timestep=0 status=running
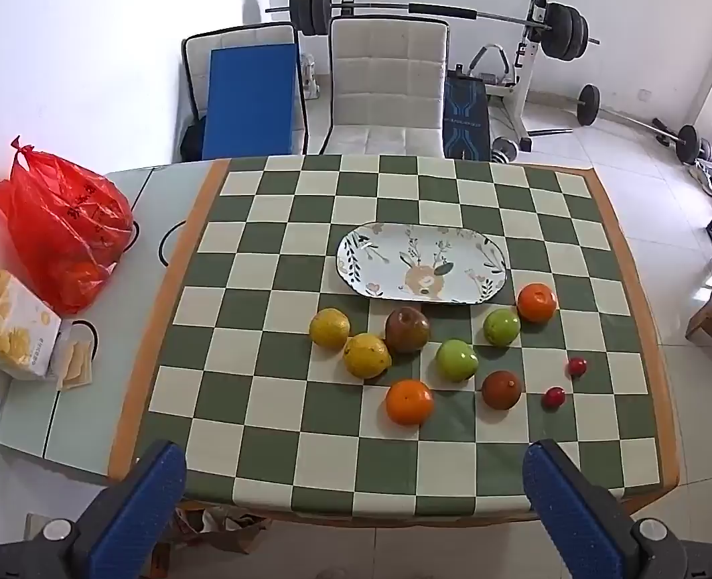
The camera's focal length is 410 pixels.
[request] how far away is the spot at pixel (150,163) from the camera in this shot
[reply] 108.7 centimetres.
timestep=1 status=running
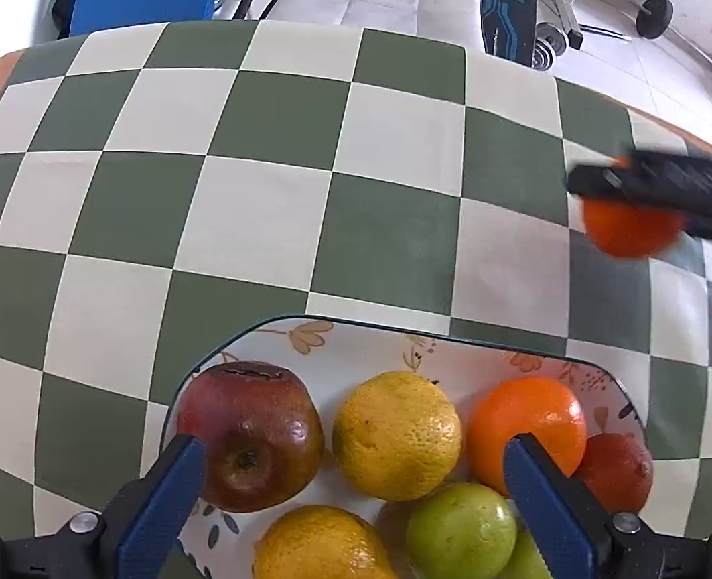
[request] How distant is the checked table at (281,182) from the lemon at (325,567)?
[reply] 19.8 centimetres.
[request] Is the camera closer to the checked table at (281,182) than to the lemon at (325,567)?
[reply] Nope.
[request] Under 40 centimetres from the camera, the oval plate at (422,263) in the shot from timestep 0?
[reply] Nope.
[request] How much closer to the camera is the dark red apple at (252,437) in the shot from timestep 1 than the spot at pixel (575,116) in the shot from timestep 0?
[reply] 216.5 centimetres.
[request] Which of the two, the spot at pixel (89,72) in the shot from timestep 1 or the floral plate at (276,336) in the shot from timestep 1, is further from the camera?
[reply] The spot at pixel (89,72) in the shot from timestep 1.
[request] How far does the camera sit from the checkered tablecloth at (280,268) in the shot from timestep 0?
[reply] 67.1 centimetres.
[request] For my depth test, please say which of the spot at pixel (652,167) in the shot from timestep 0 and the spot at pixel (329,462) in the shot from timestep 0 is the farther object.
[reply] The spot at pixel (652,167) in the shot from timestep 0.
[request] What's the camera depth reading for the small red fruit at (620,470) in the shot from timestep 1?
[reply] 15.4 centimetres.
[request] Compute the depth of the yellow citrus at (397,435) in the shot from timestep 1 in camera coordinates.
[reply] 15.0 centimetres.
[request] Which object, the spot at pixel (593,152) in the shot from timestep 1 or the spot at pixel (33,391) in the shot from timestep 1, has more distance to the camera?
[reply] The spot at pixel (593,152) in the shot from timestep 1.
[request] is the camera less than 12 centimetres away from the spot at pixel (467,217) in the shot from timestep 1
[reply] Nope.
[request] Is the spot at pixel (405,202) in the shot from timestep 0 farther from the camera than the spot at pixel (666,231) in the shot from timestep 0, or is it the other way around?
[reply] The spot at pixel (666,231) in the shot from timestep 0.
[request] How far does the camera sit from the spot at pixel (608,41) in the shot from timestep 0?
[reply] 186.3 centimetres.
